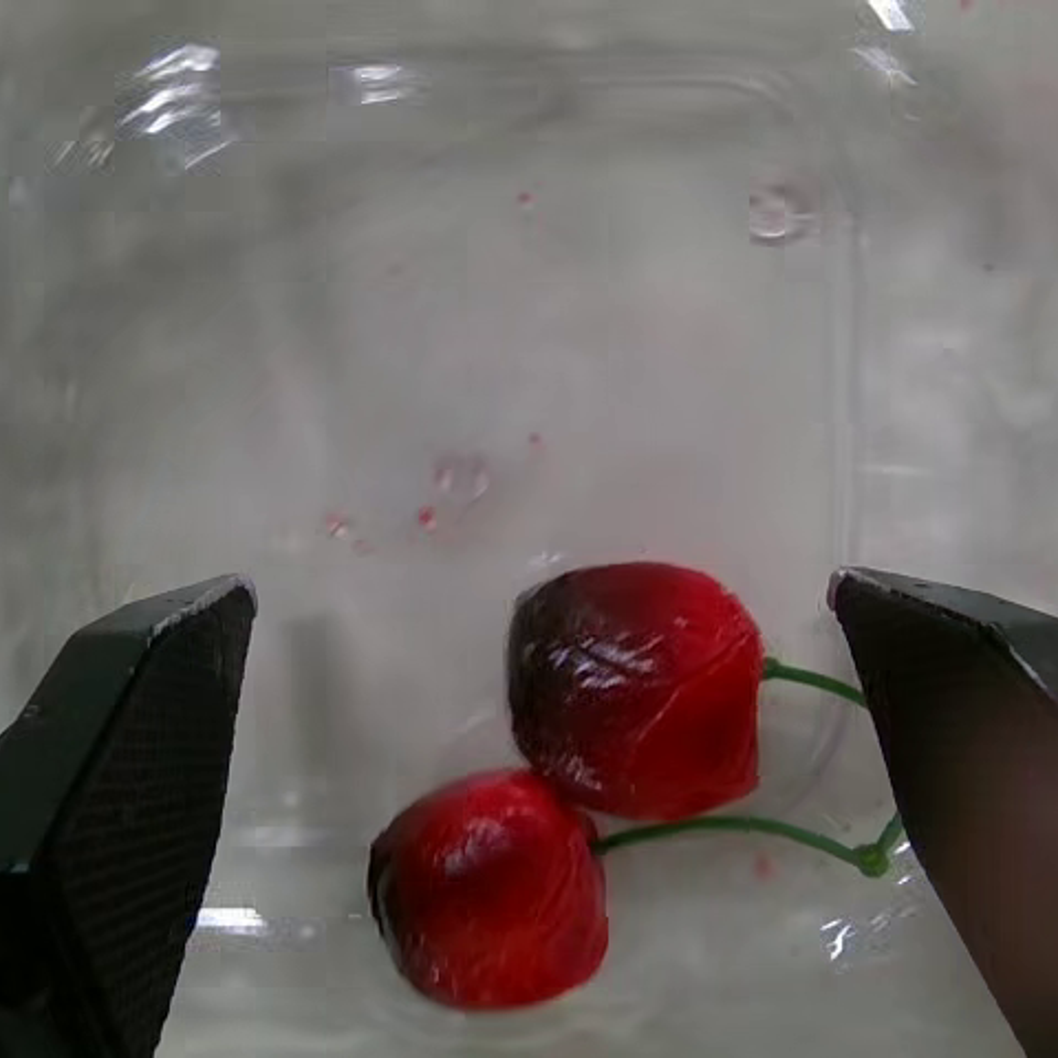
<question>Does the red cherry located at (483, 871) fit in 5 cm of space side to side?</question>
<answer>yep</answer>
